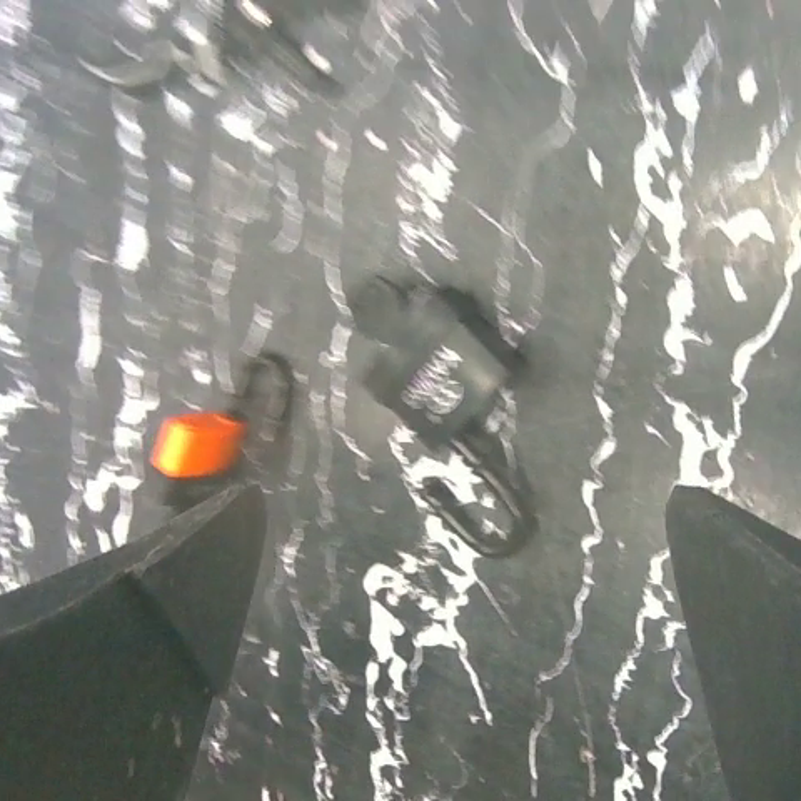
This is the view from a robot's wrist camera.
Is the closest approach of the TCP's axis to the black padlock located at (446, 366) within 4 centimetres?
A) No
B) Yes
A
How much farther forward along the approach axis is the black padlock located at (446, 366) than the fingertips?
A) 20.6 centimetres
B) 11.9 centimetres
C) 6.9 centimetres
B
